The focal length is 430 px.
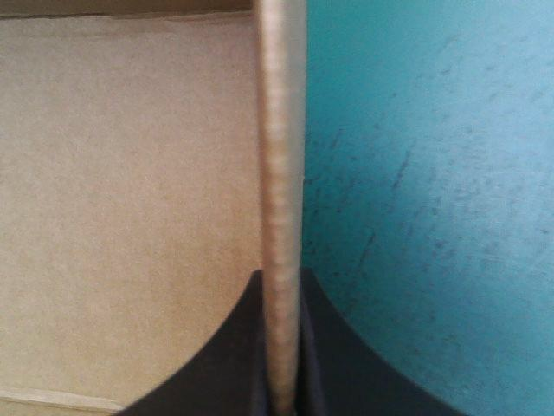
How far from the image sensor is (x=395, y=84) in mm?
273

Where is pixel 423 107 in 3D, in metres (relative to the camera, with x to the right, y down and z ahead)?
(0.090, -0.049, 0.263)

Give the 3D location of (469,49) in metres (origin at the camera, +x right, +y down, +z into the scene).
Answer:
(0.116, -0.083, 0.258)

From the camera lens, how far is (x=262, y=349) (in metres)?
0.08

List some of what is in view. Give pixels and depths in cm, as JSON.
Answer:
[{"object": "tray floor", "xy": [131, 217], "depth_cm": 17.7}]

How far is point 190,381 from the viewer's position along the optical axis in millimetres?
69

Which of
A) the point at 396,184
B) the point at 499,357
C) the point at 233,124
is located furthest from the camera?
the point at 396,184

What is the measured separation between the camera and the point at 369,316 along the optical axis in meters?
0.25

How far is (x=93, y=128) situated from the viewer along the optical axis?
0.569 feet

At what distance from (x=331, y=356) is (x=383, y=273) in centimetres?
18.5

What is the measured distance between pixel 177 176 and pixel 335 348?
0.359 ft

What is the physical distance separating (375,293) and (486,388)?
0.07 m

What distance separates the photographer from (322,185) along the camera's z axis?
0.917 ft

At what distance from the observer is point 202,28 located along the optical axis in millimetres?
159

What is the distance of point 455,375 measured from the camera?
0.23m

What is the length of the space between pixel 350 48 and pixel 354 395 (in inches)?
10.33

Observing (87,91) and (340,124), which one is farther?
(340,124)

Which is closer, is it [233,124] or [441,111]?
[233,124]
